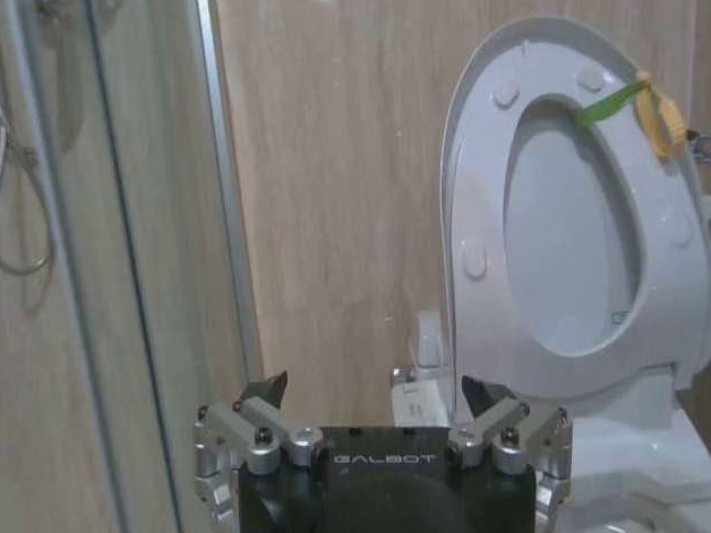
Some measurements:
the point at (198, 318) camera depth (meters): 0.757
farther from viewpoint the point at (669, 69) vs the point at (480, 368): point at (669, 69)
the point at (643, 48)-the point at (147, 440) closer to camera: point at (147, 440)
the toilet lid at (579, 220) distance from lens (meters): 0.594
